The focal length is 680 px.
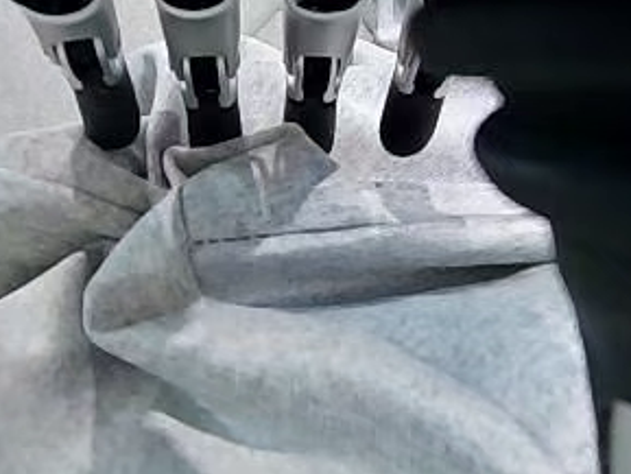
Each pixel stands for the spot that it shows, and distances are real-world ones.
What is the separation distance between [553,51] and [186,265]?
0.08 metres

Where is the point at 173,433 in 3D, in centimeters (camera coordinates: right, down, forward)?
(-2.6, 3.6, 12.2)

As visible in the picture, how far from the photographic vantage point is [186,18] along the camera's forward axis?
129 millimetres

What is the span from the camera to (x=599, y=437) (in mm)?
72

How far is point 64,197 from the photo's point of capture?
0.14 meters

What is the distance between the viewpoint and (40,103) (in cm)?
29.8

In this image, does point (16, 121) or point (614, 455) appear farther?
point (16, 121)

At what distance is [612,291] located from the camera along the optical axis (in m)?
0.06

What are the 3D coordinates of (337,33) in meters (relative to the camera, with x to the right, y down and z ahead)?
(0.004, -0.040, 0.136)

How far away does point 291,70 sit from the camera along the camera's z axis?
150 mm

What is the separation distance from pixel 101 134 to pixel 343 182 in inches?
2.11

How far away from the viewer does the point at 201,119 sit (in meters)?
0.15

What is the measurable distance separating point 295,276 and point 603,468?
6.5 cm

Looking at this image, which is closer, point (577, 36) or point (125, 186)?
point (577, 36)

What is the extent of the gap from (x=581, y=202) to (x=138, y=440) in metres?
0.09

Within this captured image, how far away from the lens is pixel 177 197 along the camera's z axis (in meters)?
0.13

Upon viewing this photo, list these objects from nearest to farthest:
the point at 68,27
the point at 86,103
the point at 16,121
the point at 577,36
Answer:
1. the point at 577,36
2. the point at 68,27
3. the point at 86,103
4. the point at 16,121

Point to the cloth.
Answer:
(258,444)
